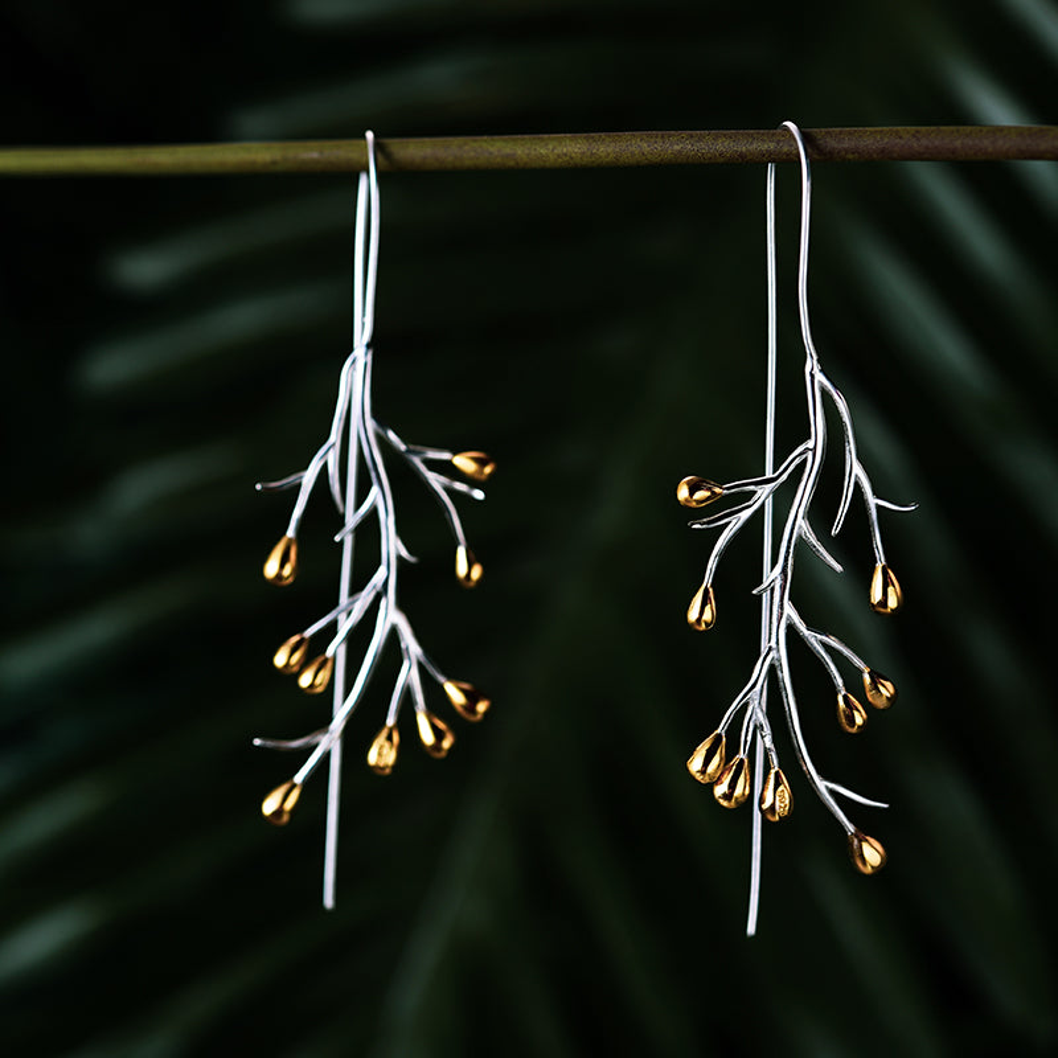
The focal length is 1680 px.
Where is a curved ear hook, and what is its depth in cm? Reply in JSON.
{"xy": [804, 238], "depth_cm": 13.3}
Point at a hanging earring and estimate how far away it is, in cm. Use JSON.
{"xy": [775, 591], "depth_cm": 13.8}
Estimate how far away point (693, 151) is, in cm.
12.5
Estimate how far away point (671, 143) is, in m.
0.125
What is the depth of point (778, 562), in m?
0.137
